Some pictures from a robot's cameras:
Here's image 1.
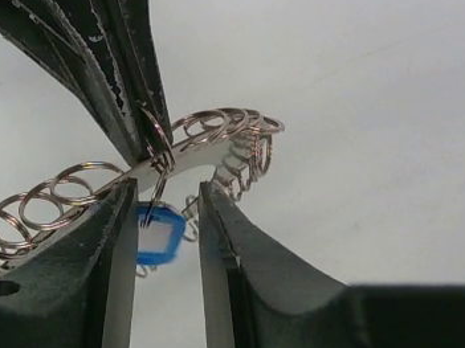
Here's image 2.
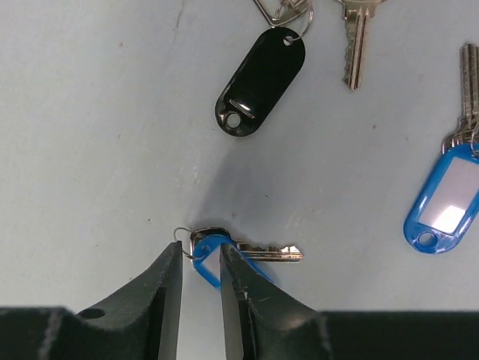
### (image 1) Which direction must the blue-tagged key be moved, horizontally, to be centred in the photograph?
right

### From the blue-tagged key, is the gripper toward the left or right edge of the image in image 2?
left

